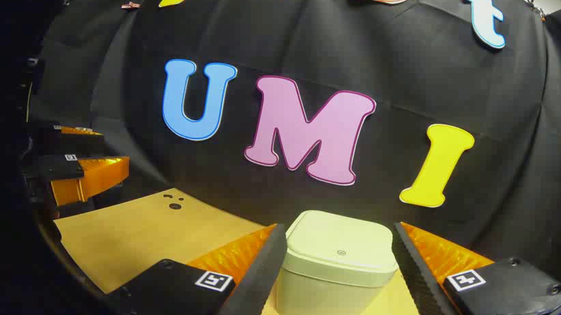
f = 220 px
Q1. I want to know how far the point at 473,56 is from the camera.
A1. 30.4 cm.

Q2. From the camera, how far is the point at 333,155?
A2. 53.7 cm.

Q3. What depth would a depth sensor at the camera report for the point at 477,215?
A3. 46.2 cm.

